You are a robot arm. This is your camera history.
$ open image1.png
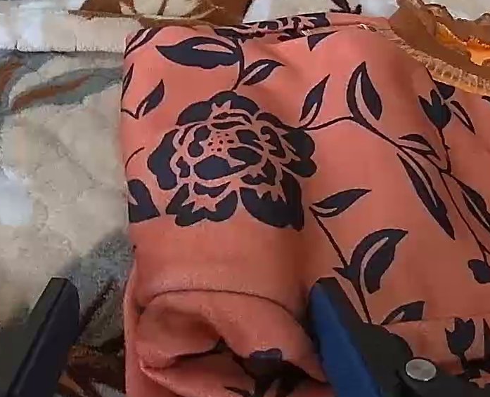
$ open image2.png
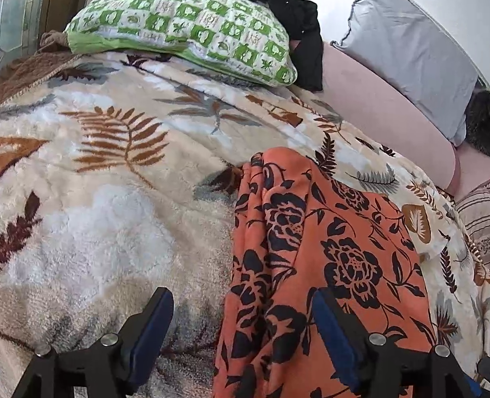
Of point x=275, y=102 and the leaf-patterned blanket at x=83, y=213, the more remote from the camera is point x=275, y=102.
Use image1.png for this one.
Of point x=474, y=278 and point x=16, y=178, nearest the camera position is point x=474, y=278.
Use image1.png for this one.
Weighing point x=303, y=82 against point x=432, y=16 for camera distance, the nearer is point x=303, y=82.
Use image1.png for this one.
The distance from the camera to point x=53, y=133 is 197 millimetres.
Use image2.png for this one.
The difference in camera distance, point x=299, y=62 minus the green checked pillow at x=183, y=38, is 162 millimetres.
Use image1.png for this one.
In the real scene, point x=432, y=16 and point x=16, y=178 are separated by 293 millimetres, point to point.
